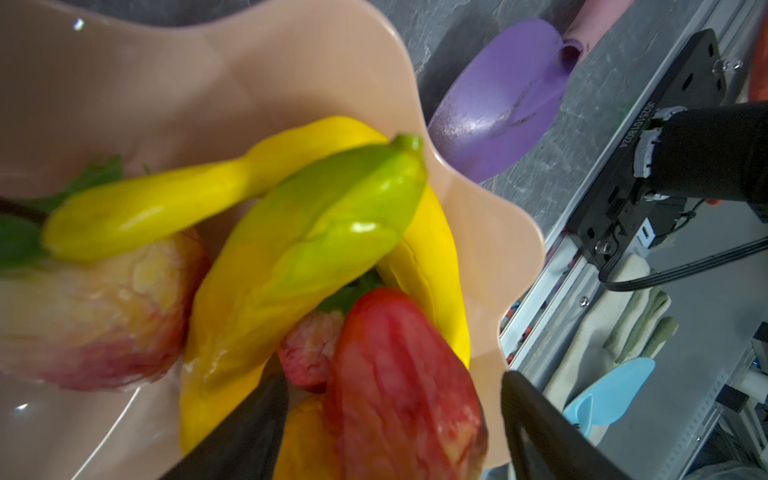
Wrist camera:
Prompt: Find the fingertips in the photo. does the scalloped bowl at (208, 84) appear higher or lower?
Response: Higher

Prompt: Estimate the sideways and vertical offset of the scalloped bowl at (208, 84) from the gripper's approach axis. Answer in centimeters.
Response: Left by 5.0 centimeters; up by 9.0 centimeters

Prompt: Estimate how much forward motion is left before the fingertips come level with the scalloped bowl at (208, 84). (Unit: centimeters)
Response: 2.3 centimeters

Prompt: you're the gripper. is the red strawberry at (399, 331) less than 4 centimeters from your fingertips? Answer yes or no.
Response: Yes

